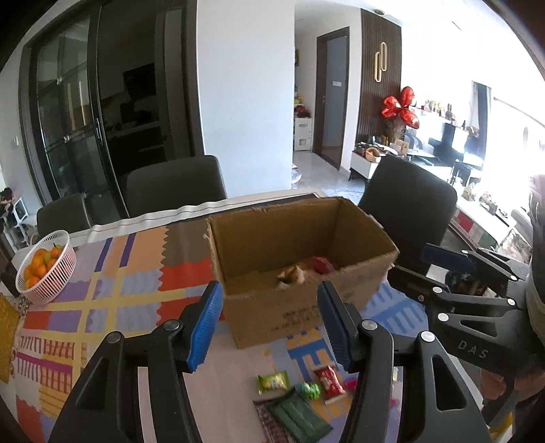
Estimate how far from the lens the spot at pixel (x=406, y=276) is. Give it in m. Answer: 0.127 m
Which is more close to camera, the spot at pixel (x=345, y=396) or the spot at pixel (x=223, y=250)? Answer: the spot at pixel (x=345, y=396)
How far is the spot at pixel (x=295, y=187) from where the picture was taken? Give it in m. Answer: 2.041 m
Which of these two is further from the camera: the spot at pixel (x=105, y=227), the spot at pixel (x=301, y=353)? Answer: the spot at pixel (x=105, y=227)
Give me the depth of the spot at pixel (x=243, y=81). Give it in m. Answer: 1.017 m
